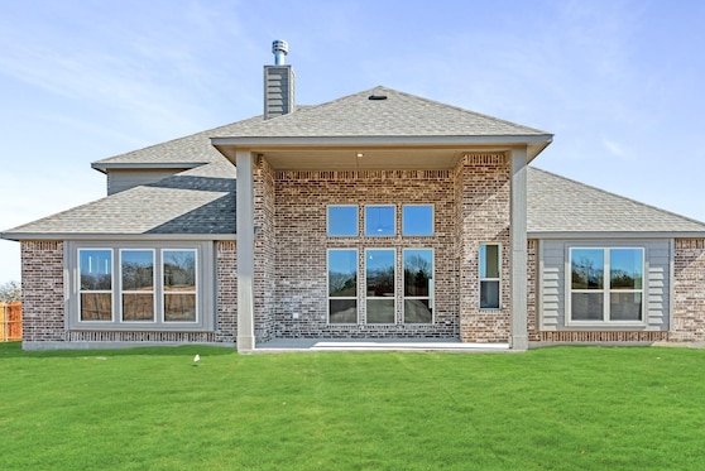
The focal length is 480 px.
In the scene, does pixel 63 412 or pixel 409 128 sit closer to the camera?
pixel 63 412

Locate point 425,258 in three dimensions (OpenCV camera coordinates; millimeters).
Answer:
(2010, 627, 13229)

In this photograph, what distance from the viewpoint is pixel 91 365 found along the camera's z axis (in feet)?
31.5

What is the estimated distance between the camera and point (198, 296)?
1147cm

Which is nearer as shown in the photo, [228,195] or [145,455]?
[145,455]

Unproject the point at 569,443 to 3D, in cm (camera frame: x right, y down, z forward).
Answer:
(224, 215, 487)

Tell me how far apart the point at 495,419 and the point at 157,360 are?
23.5ft

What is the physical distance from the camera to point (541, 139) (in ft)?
33.6

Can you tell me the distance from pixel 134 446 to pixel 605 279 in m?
10.6

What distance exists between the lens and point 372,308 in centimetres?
1323

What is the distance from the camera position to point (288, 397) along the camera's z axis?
6.90 metres

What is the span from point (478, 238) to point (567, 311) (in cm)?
272

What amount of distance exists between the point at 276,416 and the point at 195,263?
643 cm

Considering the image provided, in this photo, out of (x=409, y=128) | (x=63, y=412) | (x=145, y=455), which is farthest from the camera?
(x=409, y=128)

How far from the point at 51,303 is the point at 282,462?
9761mm

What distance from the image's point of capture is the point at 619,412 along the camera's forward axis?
235 inches

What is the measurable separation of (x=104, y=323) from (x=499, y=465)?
10249 millimetres

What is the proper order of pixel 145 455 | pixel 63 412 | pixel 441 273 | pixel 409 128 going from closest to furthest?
pixel 145 455 → pixel 63 412 → pixel 409 128 → pixel 441 273

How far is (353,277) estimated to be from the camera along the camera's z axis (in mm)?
13297

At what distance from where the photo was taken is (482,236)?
11688 mm

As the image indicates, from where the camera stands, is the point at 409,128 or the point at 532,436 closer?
the point at 532,436

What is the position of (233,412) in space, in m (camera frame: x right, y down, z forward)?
(-1.54, 2.28, 6.20)

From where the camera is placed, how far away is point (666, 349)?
36.4ft
